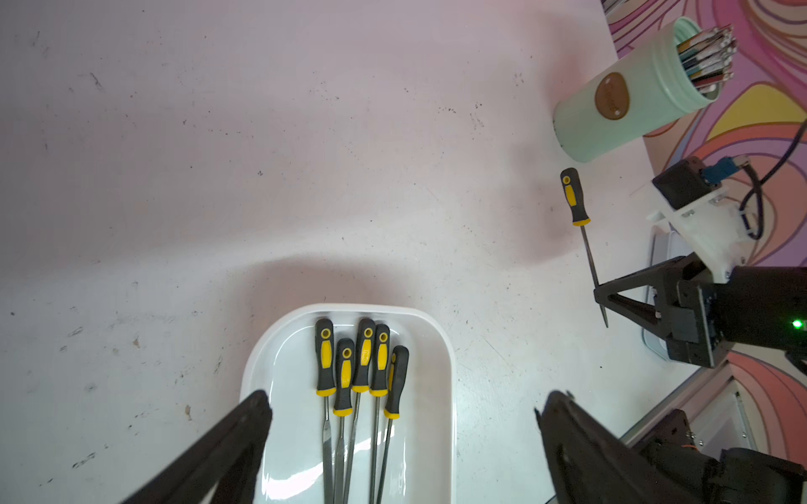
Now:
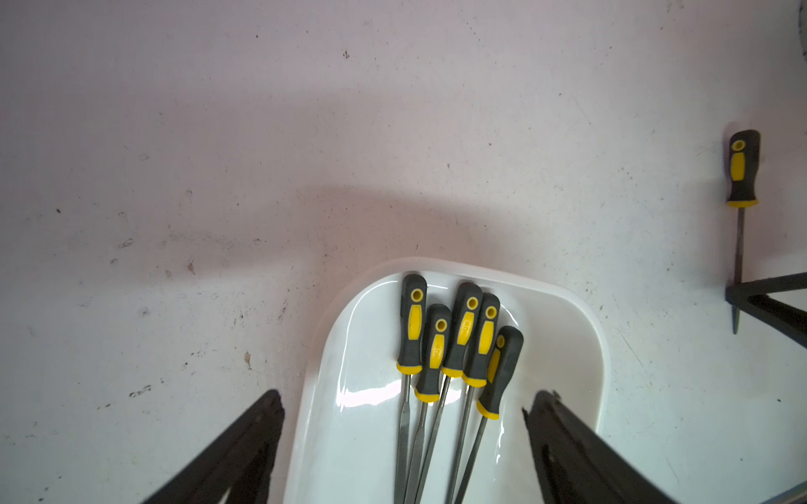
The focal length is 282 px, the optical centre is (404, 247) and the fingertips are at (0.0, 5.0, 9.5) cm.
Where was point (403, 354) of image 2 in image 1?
[320, 381]
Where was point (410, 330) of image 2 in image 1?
[323, 361]
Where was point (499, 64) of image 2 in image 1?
[370, 169]
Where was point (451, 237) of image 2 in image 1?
[349, 287]
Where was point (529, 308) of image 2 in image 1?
[412, 330]
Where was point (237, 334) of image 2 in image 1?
[178, 392]
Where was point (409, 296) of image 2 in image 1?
[320, 335]
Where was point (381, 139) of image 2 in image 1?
[290, 226]
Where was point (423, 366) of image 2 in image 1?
[337, 387]
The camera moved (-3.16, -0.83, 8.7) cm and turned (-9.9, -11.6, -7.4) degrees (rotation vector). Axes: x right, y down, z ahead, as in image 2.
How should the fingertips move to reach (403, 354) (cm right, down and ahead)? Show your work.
Same point in image 1: (320, 381)
Lens distortion: small, but non-square pixels can throw off triangulation
Depth ~ 18.6 cm
Right of the camera ~ -0.1 cm
Down from the camera ~ 6.6 cm
Offset = (right, down, depth) - fingertips = (-0.1, 6.6, 18.6) - (0.0, 5.0, 9.5) = (-0.1, 1.6, 9.1) cm
Between the fingers? no
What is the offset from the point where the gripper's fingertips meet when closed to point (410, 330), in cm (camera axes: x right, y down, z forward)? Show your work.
Same point in image 1: (323, 361)
Lens distortion: small
Without the rotation = (323, 361) rotated by (9.9, 11.6, 7.4) degrees = (375, 298)
Parallax in x = 375 - 410 = -35 px
Pixels from centre = 375 - 404 = -29 px
Depth = (focal length * move right - pixels from centre * move ahead) / parallax = (282 * (-3.16) - (-29) * 8.7) / (-35) = (-891.12 - (-252.3)) / (-35) = -638.82 / (-35) = 18.3 cm
Right of the camera ~ 0.4 cm
Down from the camera ~ 5.0 cm
Offset = (right, down, depth) - fingertips = (0.4, 5.0, 18.3) - (0.0, 5.0, 9.5) = (0.4, 0.0, 8.8) cm
Between the fingers? no
